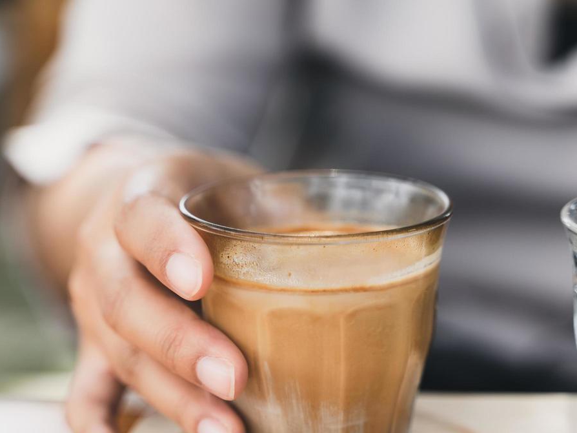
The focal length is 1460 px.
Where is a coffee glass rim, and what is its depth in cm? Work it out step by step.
Location: (319, 239)
Edges: (179, 207), (452, 207)
Apparent size = 452 - 179 = 273 px
Real size ≈ 7.7 cm
Distance from the camera = focal length × real size / apparent size = 1460 × 7.7 / 273 = 41.2 cm
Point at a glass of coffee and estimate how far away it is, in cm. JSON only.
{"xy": [323, 317], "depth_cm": 40.7}
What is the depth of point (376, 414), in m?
0.43
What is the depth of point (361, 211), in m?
0.46
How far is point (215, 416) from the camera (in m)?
0.43
